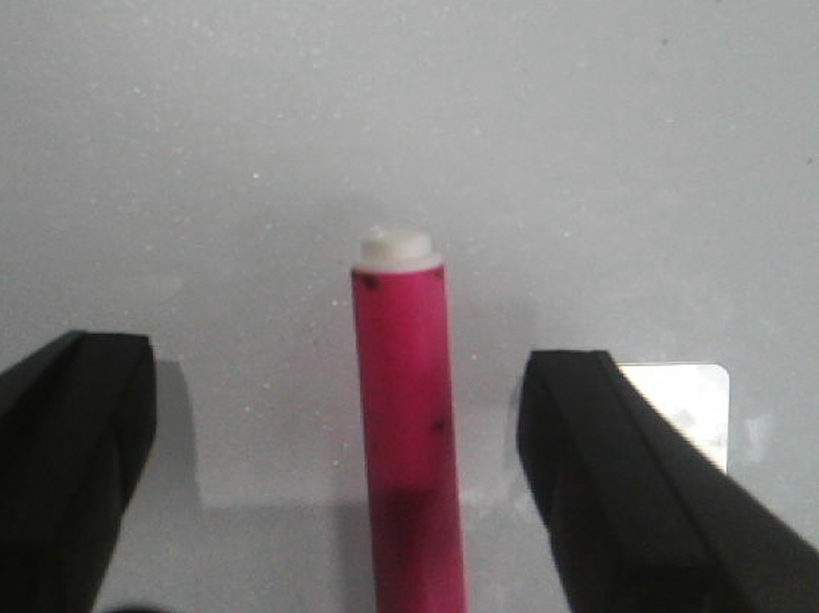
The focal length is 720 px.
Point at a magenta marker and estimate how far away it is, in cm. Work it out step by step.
Pixel: (399, 288)
Edges: (365, 425), (451, 419)
Span in pixels = √((451 − 365)² + (425 − 419)²) = 86 px
Actual span ≈ 1.5 cm
Distance from the camera = focal length × actual span / span in pixels = 720 × 1.5 / 86 = 12.6 cm
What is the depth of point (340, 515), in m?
0.135
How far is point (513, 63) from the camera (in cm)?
13.1
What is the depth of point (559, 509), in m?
0.092
